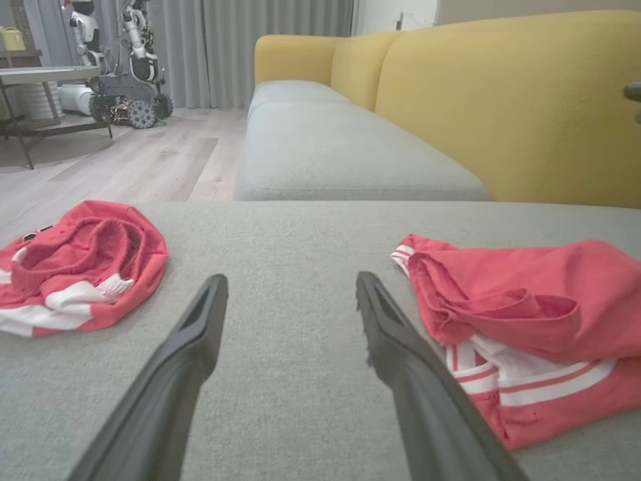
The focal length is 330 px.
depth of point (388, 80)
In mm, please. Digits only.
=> 1485
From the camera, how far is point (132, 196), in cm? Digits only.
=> 137
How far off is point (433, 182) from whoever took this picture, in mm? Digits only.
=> 730
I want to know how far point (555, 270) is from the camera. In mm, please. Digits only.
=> 267
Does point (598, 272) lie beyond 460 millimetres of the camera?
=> No.
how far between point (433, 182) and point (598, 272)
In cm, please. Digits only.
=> 49
